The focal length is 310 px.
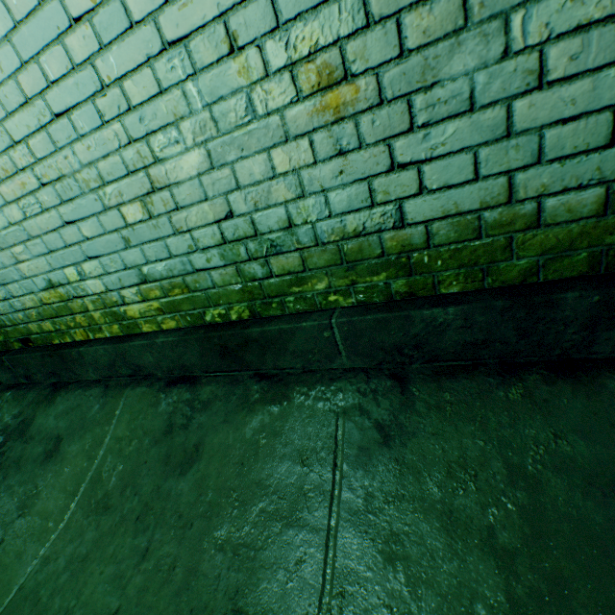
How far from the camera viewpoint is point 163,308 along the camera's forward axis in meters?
1.62

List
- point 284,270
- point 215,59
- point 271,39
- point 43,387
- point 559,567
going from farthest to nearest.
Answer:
point 43,387 → point 284,270 → point 215,59 → point 271,39 → point 559,567

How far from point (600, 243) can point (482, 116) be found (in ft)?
1.69

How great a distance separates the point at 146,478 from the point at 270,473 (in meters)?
0.62

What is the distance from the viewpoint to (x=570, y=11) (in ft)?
2.34

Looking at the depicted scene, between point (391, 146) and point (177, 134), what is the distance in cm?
77

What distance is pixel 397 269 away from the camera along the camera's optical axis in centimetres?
114

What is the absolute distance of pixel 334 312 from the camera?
125 cm

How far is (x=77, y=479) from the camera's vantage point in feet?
4.94

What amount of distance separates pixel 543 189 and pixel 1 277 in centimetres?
278

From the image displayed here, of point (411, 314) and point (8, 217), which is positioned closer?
point (411, 314)

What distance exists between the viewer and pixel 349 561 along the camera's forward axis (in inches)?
35.3

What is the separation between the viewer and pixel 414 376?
1.13 metres

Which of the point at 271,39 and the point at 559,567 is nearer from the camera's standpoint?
the point at 559,567

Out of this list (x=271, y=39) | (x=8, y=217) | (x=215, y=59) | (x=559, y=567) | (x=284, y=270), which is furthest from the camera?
(x=8, y=217)

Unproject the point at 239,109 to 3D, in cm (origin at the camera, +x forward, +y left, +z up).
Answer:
(103, 23, 66)

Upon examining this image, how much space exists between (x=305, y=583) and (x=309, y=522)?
0.15 metres

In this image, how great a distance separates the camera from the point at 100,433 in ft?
5.33

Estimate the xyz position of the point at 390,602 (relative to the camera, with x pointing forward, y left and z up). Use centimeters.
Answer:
(81, -22, -78)

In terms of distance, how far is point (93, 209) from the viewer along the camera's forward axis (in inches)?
56.0

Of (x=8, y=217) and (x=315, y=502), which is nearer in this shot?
(x=315, y=502)

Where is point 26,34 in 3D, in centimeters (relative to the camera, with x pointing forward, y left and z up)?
(111, 101, 99)

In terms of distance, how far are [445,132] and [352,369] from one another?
0.88m
